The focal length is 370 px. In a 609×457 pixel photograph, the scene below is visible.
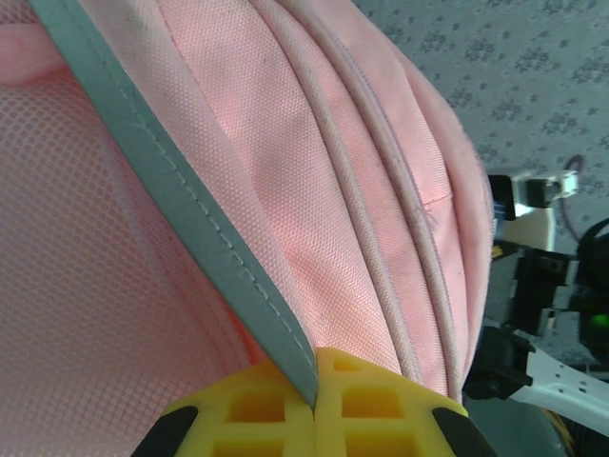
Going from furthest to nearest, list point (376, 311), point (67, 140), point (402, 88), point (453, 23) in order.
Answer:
point (453, 23) > point (402, 88) > point (376, 311) > point (67, 140)

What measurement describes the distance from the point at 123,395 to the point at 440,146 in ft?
0.470

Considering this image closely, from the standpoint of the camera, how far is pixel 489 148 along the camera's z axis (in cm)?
67.4

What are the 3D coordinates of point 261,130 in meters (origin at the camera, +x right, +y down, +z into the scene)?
(-0.012, -0.029, 0.110)

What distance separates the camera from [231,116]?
0.106 metres

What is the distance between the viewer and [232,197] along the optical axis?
0.090 meters

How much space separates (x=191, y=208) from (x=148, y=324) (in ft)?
0.139

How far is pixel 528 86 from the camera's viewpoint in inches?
23.70

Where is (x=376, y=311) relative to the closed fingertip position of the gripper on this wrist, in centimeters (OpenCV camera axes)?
(2.0, -0.9, 2.0)

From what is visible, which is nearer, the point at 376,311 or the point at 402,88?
the point at 376,311

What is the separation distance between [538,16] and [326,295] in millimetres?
666

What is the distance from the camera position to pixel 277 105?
113mm

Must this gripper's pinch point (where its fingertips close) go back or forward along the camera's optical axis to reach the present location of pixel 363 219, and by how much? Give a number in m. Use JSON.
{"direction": "forward", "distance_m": 0.024}

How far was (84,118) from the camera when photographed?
0.294 feet

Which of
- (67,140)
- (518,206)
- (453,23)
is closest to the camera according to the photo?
(67,140)

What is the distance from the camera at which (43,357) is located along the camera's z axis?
0.300ft

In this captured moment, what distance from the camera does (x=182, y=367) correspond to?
9.6 cm

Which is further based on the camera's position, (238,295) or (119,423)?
(119,423)

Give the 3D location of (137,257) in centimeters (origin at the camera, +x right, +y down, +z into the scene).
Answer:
(-4.1, 0.7, 9.2)

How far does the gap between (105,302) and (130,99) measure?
0.168ft

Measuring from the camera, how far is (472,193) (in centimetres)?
16.1

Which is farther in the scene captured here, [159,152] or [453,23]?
[453,23]

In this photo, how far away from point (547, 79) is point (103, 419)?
0.716 m

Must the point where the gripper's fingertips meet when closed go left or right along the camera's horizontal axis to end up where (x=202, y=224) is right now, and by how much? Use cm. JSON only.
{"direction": "left", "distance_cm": 2.0}

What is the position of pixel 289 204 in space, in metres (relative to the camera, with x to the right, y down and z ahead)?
(-0.004, -0.007, 0.107)

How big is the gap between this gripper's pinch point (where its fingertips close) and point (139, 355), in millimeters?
44

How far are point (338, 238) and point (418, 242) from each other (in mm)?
37
